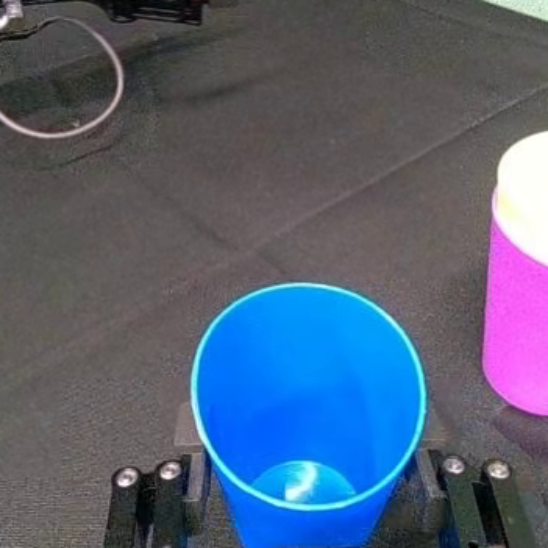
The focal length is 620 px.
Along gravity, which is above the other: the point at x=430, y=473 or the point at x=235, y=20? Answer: The point at x=430, y=473
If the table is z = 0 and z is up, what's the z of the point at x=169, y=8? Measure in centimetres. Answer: 8.0 centimeters
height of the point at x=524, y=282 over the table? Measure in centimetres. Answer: 6.9 centimeters
